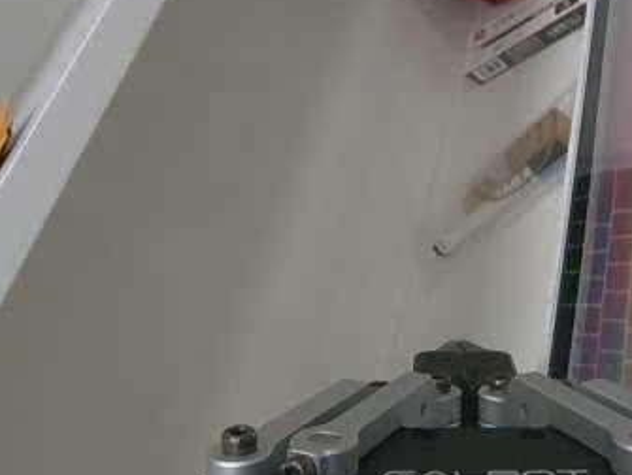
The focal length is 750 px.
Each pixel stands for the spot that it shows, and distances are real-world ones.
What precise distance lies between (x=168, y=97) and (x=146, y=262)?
0.421ft

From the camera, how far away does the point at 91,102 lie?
10.93 inches

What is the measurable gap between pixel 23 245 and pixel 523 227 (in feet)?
1.331

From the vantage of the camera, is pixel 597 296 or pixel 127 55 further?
pixel 127 55

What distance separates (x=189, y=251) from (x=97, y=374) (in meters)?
0.105

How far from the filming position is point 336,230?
2.076 ft

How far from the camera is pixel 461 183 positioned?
66.9 cm

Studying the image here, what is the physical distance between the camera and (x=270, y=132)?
2.023 ft

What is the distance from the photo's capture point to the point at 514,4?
743 mm

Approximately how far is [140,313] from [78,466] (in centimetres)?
10.0

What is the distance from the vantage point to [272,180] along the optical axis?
1.993 ft

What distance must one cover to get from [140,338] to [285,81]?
0.249m

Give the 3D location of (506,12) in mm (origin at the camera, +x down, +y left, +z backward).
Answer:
(-223, -187, -701)

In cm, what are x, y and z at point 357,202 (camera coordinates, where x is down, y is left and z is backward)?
(-3.1, -3.7, -65.3)

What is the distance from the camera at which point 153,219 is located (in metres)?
0.543

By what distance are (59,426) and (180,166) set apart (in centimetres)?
19.4

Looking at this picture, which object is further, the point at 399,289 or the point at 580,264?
the point at 399,289

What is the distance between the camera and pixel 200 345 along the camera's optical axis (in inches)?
21.31

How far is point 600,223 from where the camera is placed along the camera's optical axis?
0.243 metres

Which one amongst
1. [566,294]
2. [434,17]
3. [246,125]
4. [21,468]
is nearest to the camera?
[566,294]

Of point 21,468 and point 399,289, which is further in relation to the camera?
point 399,289

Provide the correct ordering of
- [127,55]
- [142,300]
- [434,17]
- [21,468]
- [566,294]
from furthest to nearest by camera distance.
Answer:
[434,17]
[142,300]
[21,468]
[127,55]
[566,294]

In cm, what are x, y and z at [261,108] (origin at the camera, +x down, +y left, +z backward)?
(-10.7, 4.4, -61.5)
